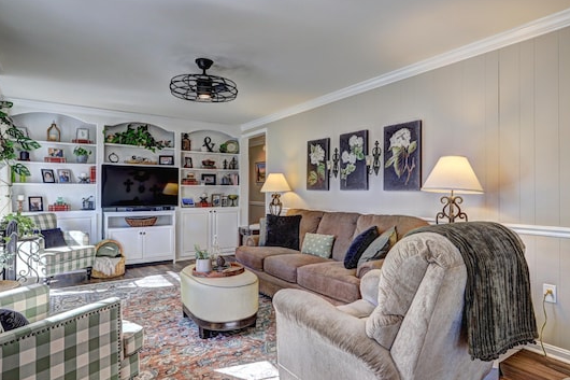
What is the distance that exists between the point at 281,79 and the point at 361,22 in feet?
4.89

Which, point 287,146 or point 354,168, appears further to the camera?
point 287,146

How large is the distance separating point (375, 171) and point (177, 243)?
3.87 m

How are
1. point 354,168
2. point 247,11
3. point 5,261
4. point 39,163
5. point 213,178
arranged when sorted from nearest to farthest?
point 247,11 → point 5,261 → point 354,168 → point 39,163 → point 213,178

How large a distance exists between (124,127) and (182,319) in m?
3.94

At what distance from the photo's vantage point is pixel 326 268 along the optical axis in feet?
10.6

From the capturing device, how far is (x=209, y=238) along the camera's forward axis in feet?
21.5

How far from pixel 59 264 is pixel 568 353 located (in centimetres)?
519

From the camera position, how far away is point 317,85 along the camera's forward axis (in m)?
4.18

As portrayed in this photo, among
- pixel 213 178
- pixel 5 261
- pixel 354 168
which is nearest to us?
pixel 5 261

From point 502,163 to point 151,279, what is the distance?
4.43 m

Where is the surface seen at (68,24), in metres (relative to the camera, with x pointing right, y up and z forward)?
(-1.62, 1.24, 2.74)

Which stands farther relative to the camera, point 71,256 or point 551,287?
point 71,256

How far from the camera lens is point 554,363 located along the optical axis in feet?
7.83

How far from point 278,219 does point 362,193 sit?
1.14m

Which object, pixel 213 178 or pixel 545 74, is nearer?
pixel 545 74

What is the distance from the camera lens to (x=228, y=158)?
23.3ft

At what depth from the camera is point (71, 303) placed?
12.9 feet

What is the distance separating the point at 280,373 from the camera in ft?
6.67

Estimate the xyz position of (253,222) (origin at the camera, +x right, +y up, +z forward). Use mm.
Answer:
(-663, -686, 7570)

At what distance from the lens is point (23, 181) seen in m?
5.00

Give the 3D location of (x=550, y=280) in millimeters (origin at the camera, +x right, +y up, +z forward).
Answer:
(1958, -667, 2495)

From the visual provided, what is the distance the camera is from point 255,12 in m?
2.47
